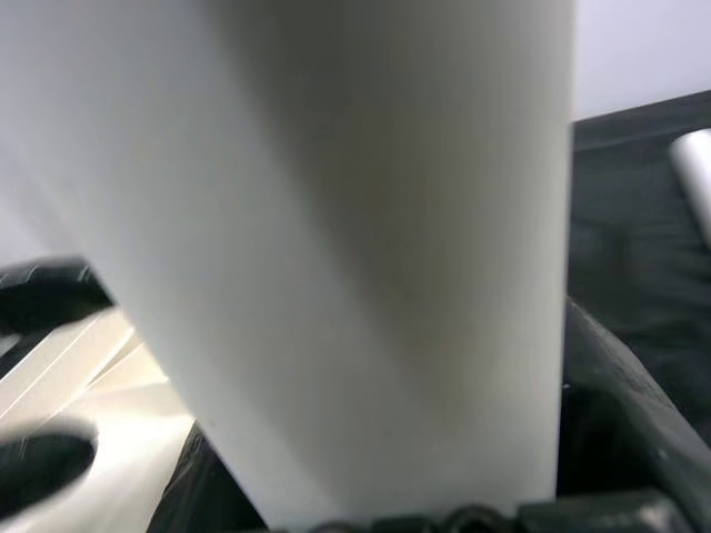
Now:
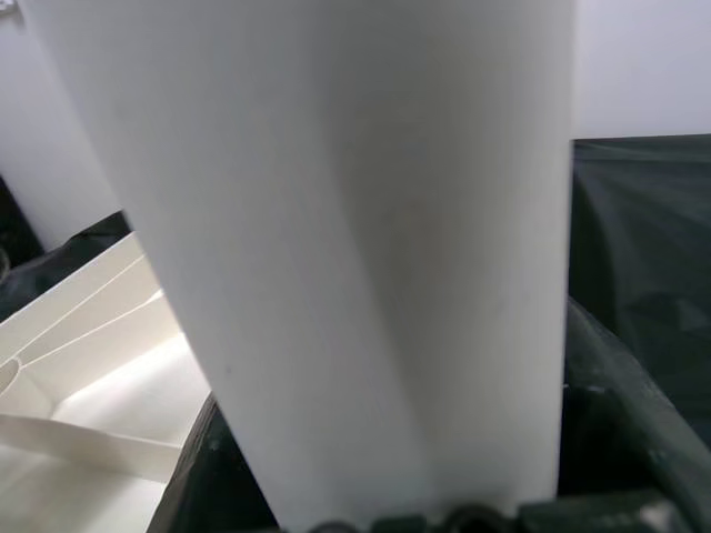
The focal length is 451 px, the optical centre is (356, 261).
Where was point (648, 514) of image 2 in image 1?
on the gripper
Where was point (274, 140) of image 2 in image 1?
out of view
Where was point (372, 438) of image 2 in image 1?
out of view
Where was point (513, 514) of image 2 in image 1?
on the gripper
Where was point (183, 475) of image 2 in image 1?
on the gripper
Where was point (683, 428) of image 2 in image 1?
on the gripper
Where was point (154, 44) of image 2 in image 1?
out of view
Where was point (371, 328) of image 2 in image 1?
out of view
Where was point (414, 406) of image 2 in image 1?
out of view
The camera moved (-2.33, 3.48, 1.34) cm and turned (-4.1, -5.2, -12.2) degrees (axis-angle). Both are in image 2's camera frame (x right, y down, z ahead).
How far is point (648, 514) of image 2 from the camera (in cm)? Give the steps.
Same point in image 1: it moves with the camera, so can't triangulate
Estimated depth ≈ 5.3 cm
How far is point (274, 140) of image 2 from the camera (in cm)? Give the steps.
Same point in image 1: out of view, so can't triangulate
Estimated depth ≈ 4.4 cm
